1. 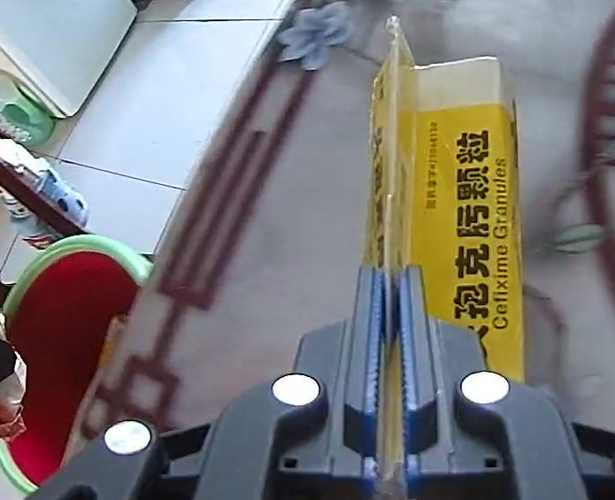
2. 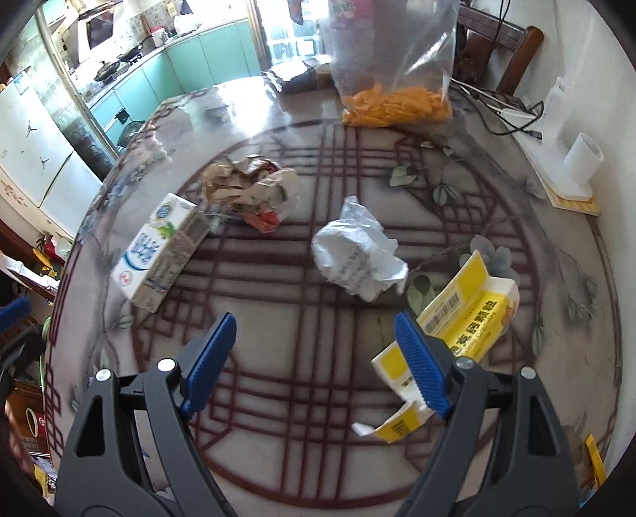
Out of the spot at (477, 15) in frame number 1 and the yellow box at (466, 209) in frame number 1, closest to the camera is the yellow box at (466, 209) in frame number 1.
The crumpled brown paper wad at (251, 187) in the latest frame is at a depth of 189 mm.
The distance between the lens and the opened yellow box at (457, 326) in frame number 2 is 145 mm.
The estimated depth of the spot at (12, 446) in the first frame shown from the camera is 439 mm.
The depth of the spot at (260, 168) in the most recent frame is 198 mm.
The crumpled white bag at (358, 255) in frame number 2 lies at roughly 148 mm from the camera.
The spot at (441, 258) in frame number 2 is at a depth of 197 mm.
